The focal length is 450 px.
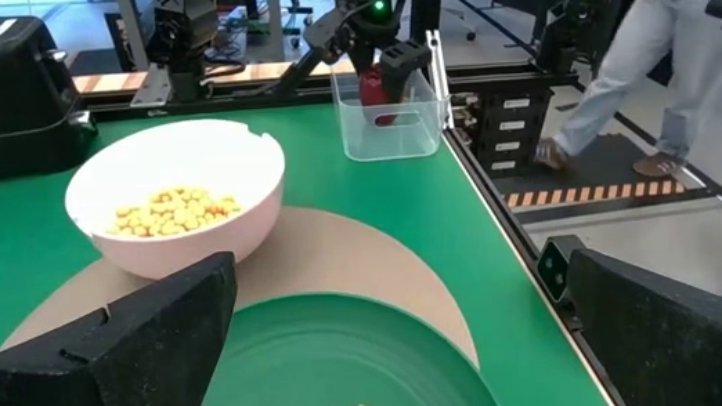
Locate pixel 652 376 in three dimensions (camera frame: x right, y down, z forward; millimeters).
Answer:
(53, 31, 81)

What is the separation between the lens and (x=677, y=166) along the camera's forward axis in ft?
6.787

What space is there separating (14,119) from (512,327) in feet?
1.916

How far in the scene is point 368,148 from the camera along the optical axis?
0.571 meters

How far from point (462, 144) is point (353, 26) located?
218mm

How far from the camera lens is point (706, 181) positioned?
2.037 m

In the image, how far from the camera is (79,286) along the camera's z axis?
0.414 m

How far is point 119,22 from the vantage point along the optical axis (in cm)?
238.7

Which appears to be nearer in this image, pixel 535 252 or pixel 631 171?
pixel 535 252

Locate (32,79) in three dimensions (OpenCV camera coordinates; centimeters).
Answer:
(-37.6, -14.2, 50.6)

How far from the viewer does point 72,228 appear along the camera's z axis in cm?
48.2

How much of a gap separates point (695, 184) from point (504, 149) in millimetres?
1733

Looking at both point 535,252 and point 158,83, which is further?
point 158,83

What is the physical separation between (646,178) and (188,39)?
213.3cm

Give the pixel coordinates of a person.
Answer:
[635,53]

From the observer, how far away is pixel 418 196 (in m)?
0.526

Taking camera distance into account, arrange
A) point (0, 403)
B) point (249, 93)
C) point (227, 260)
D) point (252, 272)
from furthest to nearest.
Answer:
point (249, 93)
point (252, 272)
point (227, 260)
point (0, 403)

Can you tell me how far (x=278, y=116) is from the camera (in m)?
0.681
